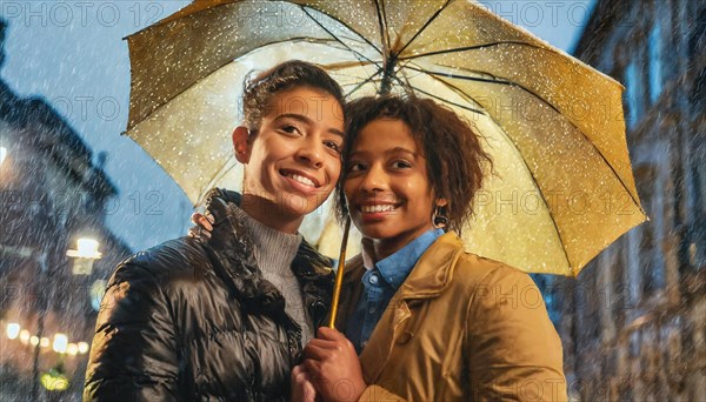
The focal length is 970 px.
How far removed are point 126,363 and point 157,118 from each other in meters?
1.02

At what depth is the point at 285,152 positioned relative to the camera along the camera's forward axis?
312 centimetres

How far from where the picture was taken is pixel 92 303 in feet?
92.6

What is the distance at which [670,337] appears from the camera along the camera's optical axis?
10.8m

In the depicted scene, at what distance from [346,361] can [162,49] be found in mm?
1242

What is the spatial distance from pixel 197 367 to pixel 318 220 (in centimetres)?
102

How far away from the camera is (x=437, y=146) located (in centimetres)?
322

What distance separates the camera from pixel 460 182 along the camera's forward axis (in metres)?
3.31

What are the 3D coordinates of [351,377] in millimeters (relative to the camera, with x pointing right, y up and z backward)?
(-5, -509, -2801)

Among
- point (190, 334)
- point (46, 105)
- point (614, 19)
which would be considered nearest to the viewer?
point (190, 334)

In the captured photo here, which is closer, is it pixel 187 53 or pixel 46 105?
pixel 187 53

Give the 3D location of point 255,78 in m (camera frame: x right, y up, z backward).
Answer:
(-0.33, 0.42, -3.32)

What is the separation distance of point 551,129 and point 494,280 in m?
0.74

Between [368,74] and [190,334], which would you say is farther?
[368,74]

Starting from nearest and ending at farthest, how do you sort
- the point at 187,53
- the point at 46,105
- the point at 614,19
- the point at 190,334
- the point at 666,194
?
the point at 190,334
the point at 187,53
the point at 666,194
the point at 614,19
the point at 46,105

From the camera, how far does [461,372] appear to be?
2.85 meters

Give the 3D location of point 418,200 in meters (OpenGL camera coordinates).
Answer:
(0.21, 0.00, -3.15)

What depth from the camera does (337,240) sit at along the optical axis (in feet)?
12.0

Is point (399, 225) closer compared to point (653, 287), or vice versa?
point (399, 225)

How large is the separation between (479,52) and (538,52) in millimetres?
202

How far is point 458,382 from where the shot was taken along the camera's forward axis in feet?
9.28

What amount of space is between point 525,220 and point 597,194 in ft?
0.95

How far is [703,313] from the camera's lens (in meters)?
10.1
